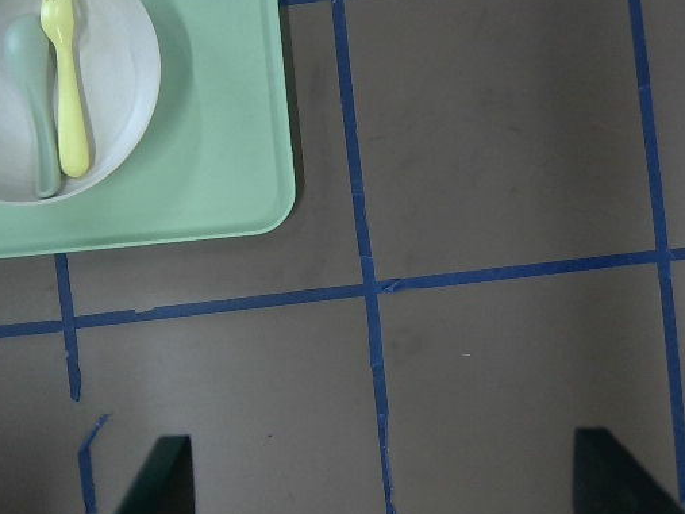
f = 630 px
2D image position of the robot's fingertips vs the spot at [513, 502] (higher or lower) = higher
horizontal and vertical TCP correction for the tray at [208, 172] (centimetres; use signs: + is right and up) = -11.4, 6.1
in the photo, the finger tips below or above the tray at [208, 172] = below
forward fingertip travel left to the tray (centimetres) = 35.0
